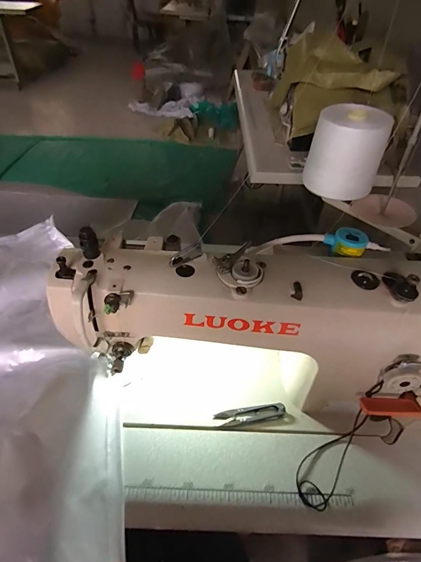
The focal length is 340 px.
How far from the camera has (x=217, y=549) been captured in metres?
0.713

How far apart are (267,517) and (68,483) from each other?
0.241 meters

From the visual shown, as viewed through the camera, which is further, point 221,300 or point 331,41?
point 331,41

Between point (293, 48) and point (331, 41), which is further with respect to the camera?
point (293, 48)

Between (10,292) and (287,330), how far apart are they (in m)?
0.506

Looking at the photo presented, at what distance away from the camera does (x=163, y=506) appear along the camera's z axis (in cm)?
40.9

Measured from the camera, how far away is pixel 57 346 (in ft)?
1.747

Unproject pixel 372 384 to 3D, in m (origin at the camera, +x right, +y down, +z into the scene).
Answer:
(0.211, 0.135, 0.443)

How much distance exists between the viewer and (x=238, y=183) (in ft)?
8.482

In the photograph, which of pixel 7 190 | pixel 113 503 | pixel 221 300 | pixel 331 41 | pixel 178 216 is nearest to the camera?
pixel 221 300

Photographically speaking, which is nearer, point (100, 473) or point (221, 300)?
point (221, 300)

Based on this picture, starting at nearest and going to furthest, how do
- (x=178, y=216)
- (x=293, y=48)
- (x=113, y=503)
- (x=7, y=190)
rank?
(x=113, y=503) → (x=293, y=48) → (x=178, y=216) → (x=7, y=190)

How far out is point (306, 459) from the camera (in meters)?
0.449

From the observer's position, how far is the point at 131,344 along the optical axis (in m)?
0.413

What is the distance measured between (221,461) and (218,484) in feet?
0.092

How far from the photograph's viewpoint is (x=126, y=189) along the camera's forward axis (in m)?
2.462

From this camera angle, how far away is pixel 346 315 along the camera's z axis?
0.362 metres

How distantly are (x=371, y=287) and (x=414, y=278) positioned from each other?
0.043 metres

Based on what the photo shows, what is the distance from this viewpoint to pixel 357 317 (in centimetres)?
36.3

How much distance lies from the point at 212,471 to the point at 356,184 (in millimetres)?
614

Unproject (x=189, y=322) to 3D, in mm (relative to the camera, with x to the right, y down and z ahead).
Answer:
(-23, 45, 374)

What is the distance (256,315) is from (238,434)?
0.677ft

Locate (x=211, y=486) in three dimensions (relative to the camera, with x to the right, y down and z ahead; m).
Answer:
(0.001, 0.257, 0.424)
